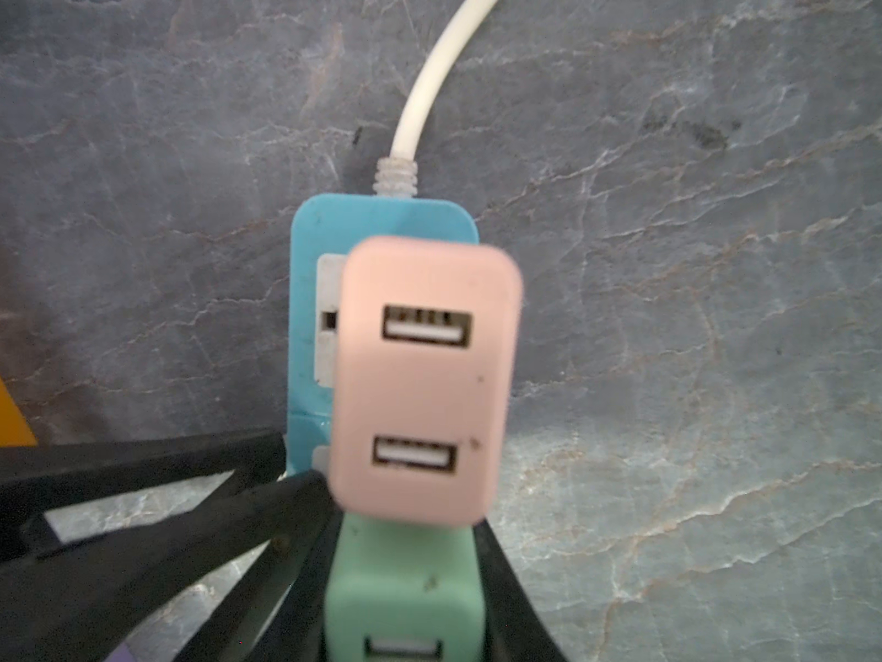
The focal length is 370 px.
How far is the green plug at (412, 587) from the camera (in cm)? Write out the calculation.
Real size ~ 2.5 cm
Opposite edges: (326, 587), (482, 587)
Apparent size = 482 - 326 = 156 px
Distance from the camera = focal length * real size / apparent size = 370 * 2.5 / 156 = 5.9 cm
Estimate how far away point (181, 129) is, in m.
0.125
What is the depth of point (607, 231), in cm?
12.0
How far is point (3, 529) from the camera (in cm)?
8.0
